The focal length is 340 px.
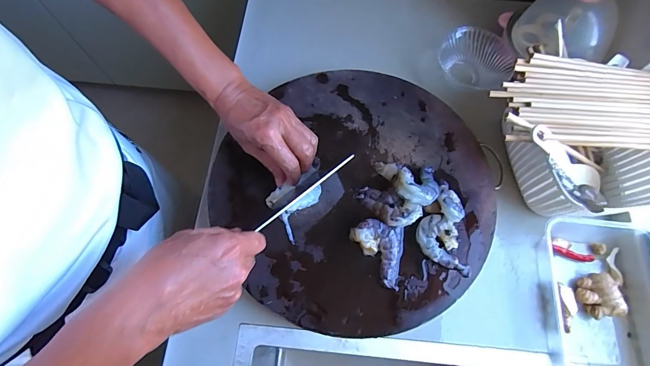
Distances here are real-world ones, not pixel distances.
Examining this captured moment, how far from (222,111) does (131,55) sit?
128.0 centimetres

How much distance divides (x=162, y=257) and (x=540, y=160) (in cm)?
44.9

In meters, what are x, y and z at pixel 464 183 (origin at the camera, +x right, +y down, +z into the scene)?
(0.192, 0.000, 0.469)

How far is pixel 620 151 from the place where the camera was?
49.3 cm

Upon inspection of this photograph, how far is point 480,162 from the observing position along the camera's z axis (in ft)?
1.586

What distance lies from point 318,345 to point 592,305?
0.359 meters

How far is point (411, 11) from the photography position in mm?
653

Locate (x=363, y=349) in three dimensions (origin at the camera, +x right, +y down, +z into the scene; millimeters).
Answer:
(49, 211, 432)

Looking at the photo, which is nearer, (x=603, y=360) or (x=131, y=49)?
(x=603, y=360)

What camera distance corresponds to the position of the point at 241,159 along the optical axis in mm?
474

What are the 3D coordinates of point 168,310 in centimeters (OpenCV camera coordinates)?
(-12.3, 10.0, 26.7)

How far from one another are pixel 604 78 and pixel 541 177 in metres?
0.154

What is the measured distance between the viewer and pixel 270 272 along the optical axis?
0.419 meters

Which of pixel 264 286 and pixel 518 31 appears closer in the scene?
pixel 264 286

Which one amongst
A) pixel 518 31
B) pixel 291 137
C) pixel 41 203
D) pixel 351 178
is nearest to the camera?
pixel 41 203

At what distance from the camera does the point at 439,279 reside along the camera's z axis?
1.383 ft

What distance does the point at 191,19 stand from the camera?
0.394 metres

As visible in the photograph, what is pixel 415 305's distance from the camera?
0.410 m

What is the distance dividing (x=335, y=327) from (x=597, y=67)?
1.569 ft

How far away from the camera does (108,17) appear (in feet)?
4.286

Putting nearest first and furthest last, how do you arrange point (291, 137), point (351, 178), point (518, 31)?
point (291, 137)
point (351, 178)
point (518, 31)

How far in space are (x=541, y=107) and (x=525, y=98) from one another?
0.023 m

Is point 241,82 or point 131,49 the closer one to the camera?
point 241,82
